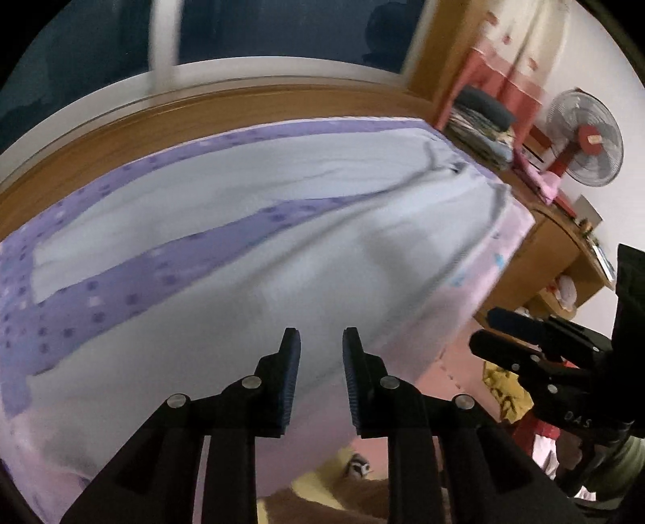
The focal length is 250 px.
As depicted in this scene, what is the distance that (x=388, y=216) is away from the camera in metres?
0.291

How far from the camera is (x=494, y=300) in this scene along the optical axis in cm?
104.3

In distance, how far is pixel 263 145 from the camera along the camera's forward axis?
33.1 centimetres

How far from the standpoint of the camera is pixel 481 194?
1.340 feet

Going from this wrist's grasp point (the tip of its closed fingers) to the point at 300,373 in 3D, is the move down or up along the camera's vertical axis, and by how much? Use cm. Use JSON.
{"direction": "down", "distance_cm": 3.8}

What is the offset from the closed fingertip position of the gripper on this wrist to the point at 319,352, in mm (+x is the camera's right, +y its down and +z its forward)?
(-1, 26, 52)

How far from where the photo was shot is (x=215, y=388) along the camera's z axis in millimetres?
150

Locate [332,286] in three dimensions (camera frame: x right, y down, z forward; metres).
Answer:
(0.010, 0.012, 0.219)

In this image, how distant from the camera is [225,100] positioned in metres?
0.299

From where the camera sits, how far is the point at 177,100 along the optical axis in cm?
25.2

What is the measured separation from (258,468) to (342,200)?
0.284m

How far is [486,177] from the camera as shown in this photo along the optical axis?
472 millimetres

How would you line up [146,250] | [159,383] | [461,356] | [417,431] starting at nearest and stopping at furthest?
[417,431]
[159,383]
[146,250]
[461,356]

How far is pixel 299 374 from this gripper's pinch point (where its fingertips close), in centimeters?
5.8

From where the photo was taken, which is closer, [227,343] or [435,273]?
[227,343]

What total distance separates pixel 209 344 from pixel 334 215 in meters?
0.186

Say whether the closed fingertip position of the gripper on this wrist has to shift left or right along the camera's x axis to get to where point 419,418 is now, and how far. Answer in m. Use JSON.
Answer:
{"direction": "right", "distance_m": 0.029}

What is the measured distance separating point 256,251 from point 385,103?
526 mm

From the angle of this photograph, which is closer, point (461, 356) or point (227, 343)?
point (227, 343)

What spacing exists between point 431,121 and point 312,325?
2.613 ft

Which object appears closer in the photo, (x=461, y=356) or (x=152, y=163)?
(x=152, y=163)

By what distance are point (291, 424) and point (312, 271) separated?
0.129 meters

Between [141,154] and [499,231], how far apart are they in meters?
0.598

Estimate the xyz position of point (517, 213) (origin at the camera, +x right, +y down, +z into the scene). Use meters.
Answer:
(0.451, -0.134, 0.427)

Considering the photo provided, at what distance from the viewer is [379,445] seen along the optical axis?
802 mm

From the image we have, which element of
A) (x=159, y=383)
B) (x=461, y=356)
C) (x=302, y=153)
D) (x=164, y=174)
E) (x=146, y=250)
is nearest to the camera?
(x=159, y=383)

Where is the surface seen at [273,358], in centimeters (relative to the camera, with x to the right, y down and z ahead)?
(-1.9, 3.5, 9.5)
